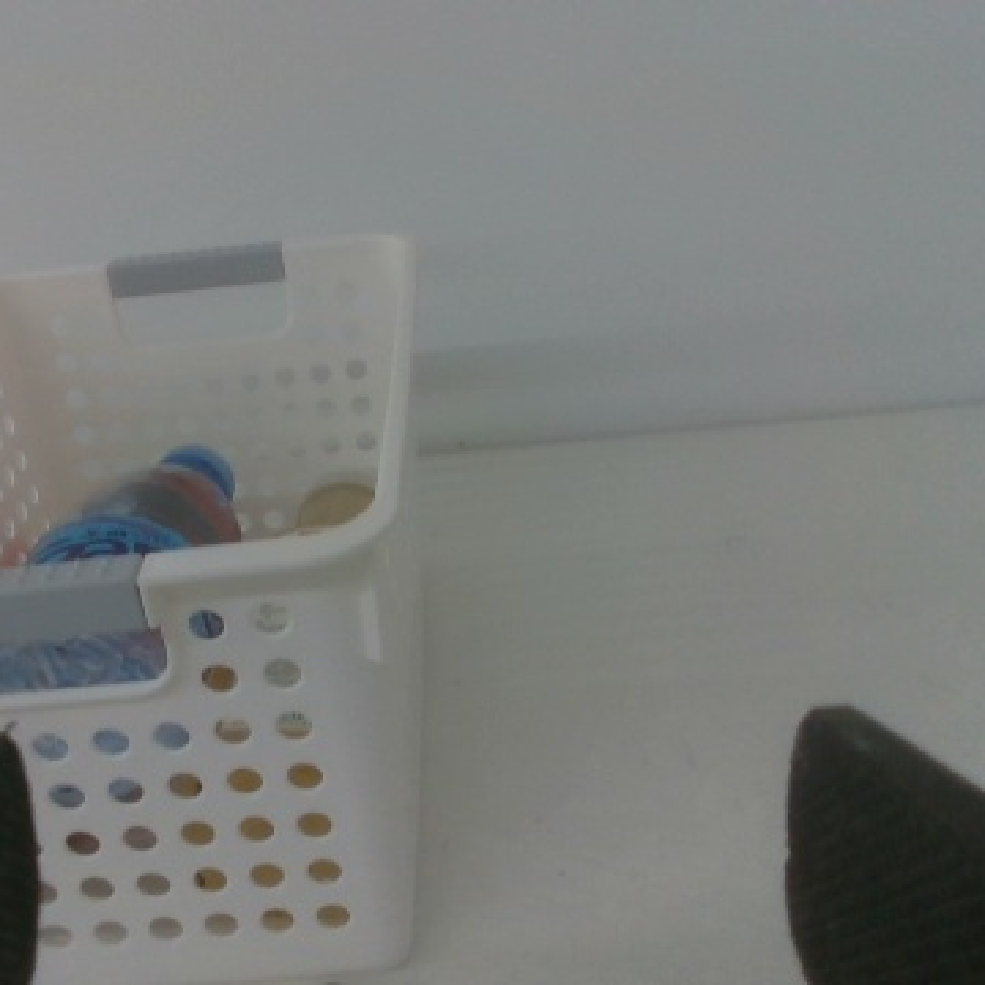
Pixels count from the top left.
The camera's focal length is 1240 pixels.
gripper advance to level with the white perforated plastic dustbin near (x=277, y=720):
14.6 centimetres.
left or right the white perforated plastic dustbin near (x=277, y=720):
Left.
